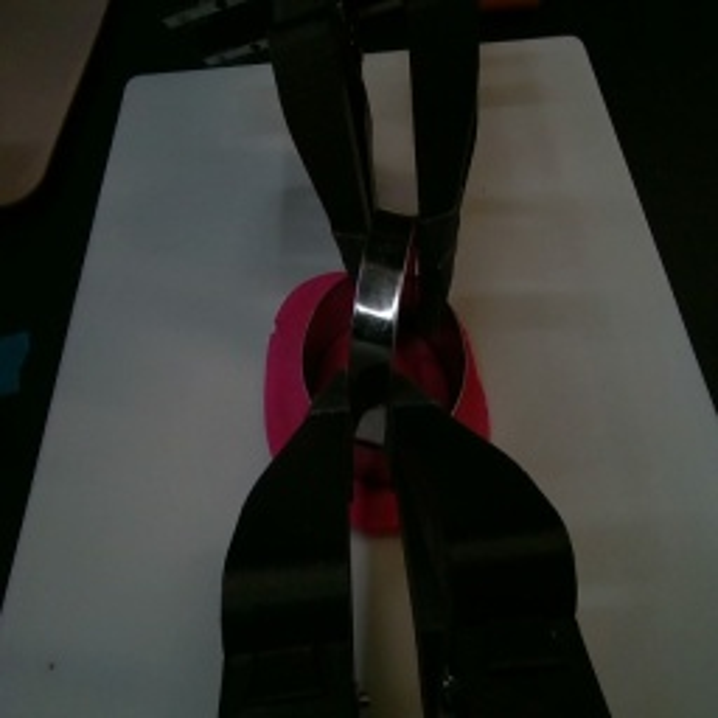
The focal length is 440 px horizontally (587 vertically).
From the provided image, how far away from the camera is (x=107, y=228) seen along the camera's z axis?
21.3cm

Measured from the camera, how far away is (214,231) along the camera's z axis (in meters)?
0.21

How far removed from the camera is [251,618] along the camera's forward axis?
0.231 ft

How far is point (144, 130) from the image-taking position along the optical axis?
233 mm

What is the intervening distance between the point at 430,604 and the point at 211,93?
22.5 centimetres

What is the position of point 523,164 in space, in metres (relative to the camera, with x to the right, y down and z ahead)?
(0.080, -0.072, 0.212)

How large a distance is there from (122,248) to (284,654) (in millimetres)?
188

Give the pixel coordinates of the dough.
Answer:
(304, 380)

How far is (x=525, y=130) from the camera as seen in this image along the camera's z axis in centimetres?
21.8

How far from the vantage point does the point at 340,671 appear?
6.8cm

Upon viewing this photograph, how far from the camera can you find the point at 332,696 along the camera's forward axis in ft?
0.22

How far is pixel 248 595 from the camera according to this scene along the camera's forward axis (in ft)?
0.23

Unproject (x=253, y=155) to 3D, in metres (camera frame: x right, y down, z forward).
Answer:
(-0.054, -0.079, 0.224)

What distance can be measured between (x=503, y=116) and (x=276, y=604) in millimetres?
213

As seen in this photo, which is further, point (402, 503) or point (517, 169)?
point (517, 169)

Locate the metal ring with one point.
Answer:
[385,293]

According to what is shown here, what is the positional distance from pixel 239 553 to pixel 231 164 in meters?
0.18
